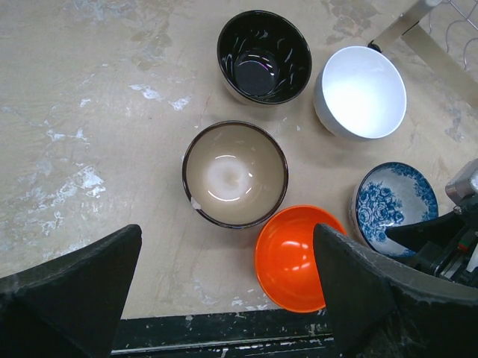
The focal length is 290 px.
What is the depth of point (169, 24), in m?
0.365
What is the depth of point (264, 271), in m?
0.312
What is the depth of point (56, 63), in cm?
32.6
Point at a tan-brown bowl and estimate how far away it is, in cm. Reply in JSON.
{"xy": [234, 164], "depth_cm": 34.9}
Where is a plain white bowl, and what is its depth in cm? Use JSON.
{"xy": [359, 91], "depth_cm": 39.0}
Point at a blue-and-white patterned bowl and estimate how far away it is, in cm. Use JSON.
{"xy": [393, 195], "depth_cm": 39.2}
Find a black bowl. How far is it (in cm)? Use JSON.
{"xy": [264, 59], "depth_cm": 37.2}
